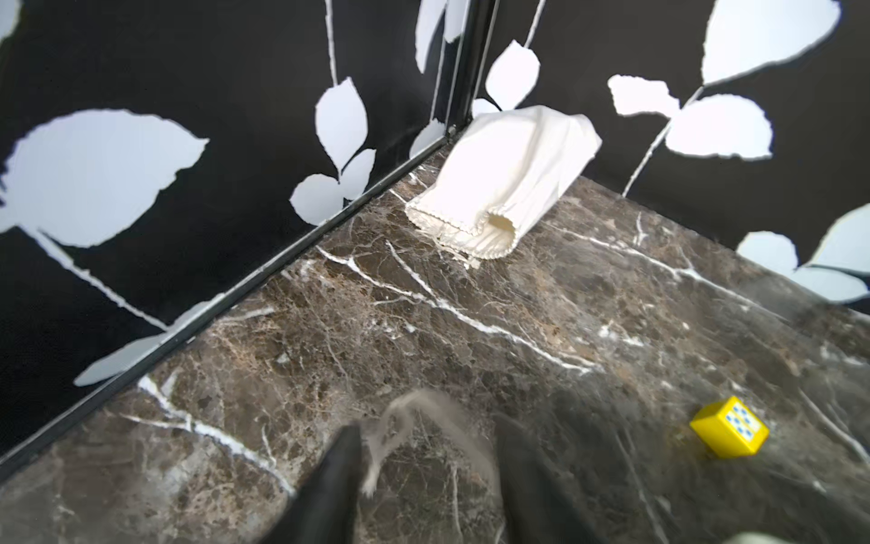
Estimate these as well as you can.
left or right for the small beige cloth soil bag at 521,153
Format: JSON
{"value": "right"}
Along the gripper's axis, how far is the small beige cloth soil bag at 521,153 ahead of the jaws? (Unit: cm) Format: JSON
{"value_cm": 27.2}
